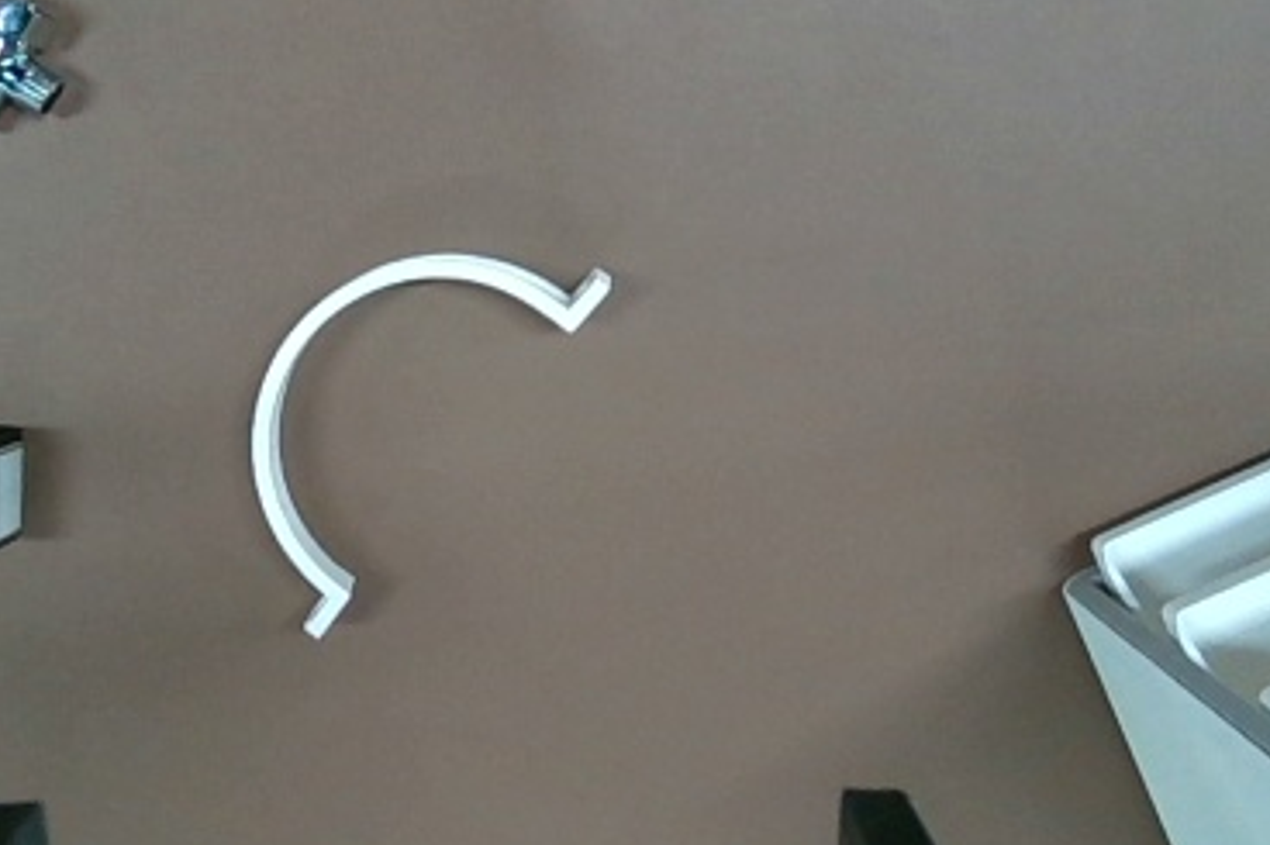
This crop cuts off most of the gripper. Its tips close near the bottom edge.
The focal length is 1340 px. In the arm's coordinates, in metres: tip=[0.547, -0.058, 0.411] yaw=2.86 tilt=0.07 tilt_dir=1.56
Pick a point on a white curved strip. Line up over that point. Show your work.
White curved strip: at (267, 460)
Spot straight below the gripper: (494, 316)
Offset right in the picture ≈ -0.098 m
Offset up in the picture ≈ -0.057 m
Picture right, in the arm's axes = (cos(yaw), sin(yaw)) = (cos(2.86), sin(2.86)) = (-0.961, 0.278)
Picture up, in the arm's axes = (-sin(yaw), cos(yaw)) = (-0.278, -0.961)
Move = offset right * picture right + offset up * picture up = -0.098 * (-0.961, 0.278) + (-0.057) * (-0.278, -0.961) = (0.110, 0.028) m
Target = tip + move = (0.547, -0.058) + (0.110, 0.028) = (0.657, -0.030) m
Length of the move = sqrt(0.110^2 + 0.028^2) = 0.114 m
Lined up before moving (within 0.02 m)? 0.114 >= 0.02, so no
